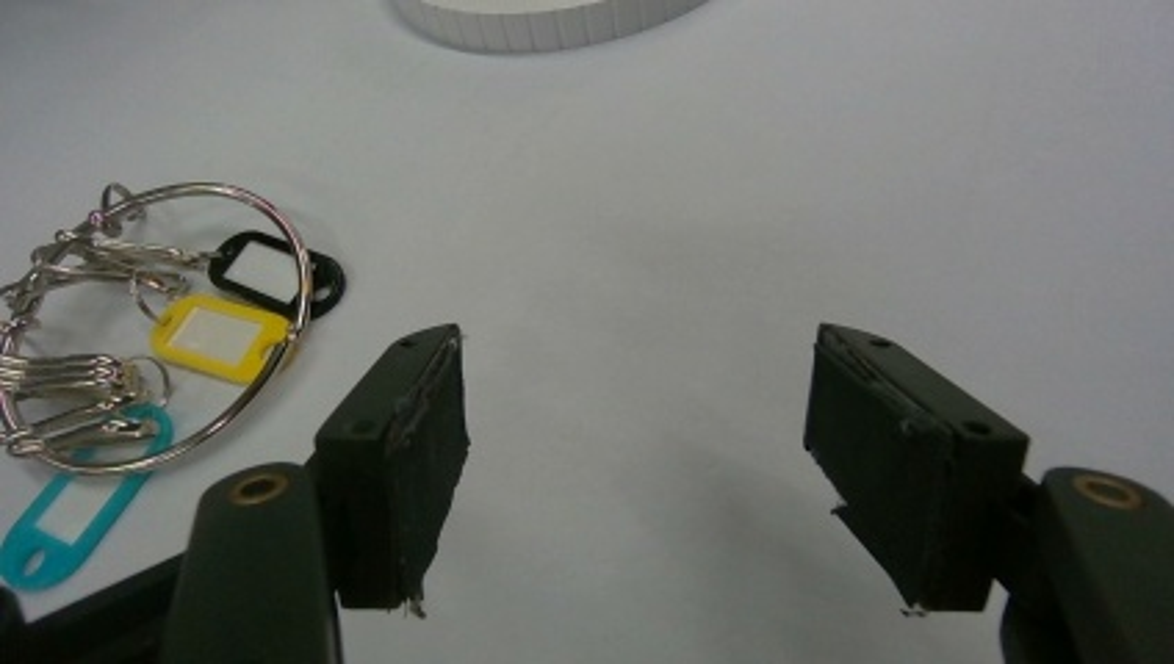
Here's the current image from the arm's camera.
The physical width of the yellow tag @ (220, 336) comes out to 23 mm.
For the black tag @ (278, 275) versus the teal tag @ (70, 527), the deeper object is the black tag.
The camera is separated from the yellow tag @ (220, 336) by 173 mm.
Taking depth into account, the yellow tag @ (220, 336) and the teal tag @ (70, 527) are 58 mm apart.
